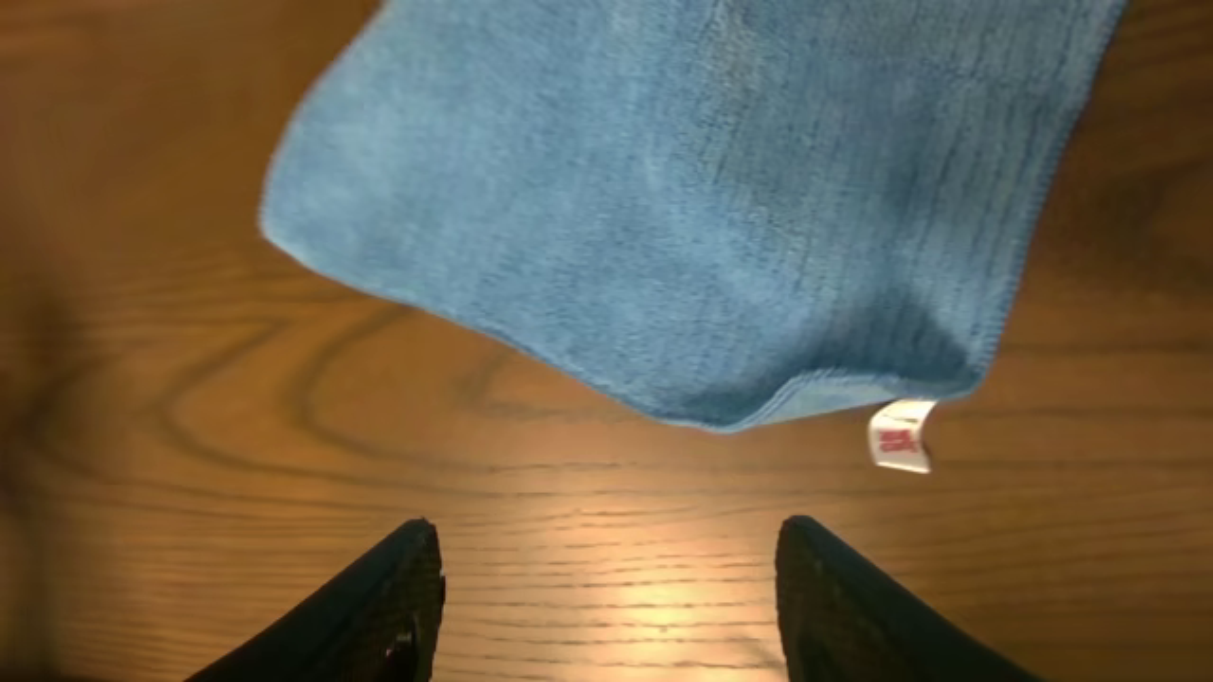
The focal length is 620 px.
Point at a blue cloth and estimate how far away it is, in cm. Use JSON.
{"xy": [696, 190], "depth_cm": 23.0}
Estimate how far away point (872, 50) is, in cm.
21.0
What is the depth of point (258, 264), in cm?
30.2
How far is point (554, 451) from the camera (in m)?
0.253
